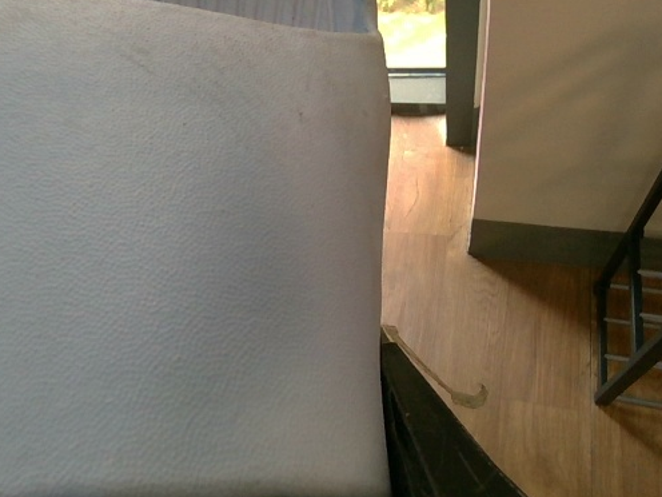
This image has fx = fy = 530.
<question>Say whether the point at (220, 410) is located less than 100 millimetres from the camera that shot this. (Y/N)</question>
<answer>Y</answer>
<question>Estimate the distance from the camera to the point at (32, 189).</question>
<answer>approx. 63 millimetres</answer>
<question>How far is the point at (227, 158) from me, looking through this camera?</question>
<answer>approx. 67 millimetres</answer>
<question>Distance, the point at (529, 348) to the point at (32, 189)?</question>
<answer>approx. 762 millimetres</answer>
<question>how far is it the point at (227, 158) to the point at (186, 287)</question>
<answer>approx. 17 millimetres</answer>
